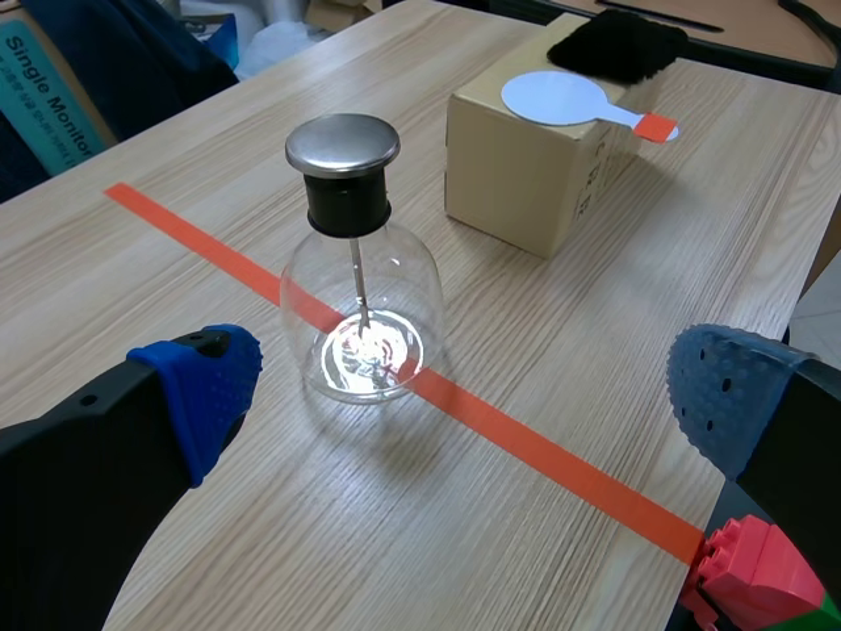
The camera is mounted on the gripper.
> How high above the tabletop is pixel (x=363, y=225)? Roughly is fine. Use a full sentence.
Measured up from the tabletop, pixel (x=363, y=225) is at 119 mm.
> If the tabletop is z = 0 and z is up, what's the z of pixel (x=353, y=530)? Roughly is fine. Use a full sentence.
Measured up from the tabletop, pixel (x=353, y=530) is at 0 mm.
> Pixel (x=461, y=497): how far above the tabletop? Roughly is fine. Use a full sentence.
Relative to the tabletop, the height of pixel (x=461, y=497) is 0 mm.
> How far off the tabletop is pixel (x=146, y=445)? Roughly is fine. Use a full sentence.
Pixel (x=146, y=445) is 201 mm above the tabletop.
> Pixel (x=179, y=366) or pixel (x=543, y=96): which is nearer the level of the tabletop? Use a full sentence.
The one that's lower is pixel (x=543, y=96).
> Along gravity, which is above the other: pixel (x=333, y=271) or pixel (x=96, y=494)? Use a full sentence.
The one that's higher is pixel (x=96, y=494).
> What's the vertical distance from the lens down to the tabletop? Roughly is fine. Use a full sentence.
The camera is 274 mm above the tabletop.
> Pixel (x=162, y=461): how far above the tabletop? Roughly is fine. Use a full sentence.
Relative to the tabletop, the height of pixel (x=162, y=461) is 195 mm.
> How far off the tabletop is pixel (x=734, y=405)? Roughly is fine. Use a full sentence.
Pixel (x=734, y=405) is 193 mm above the tabletop.
